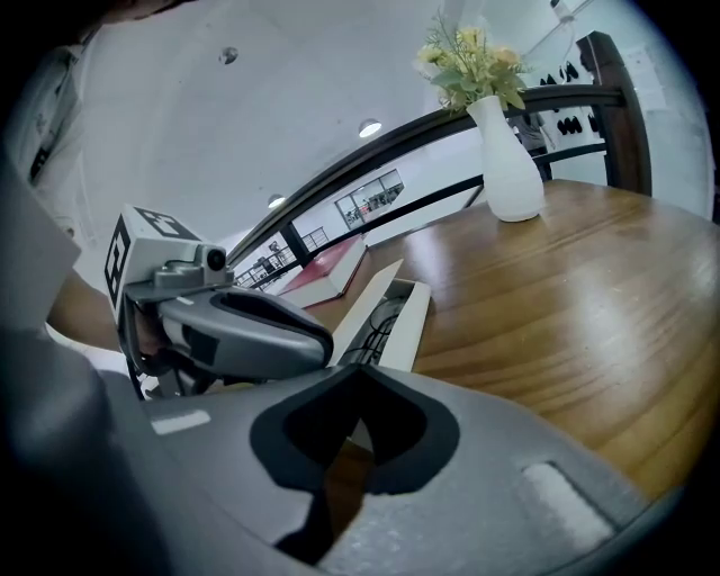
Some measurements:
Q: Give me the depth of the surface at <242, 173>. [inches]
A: I'd say 123.0 in.
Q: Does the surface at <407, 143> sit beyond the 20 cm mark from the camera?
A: Yes
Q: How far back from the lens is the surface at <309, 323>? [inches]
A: Around 4.1 in.
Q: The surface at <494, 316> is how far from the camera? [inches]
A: The camera is 4.6 in from the surface at <494, 316>.
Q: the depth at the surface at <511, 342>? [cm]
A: That's 9.2 cm.
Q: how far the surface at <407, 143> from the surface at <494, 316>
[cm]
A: Around 52.1 cm, point to point.
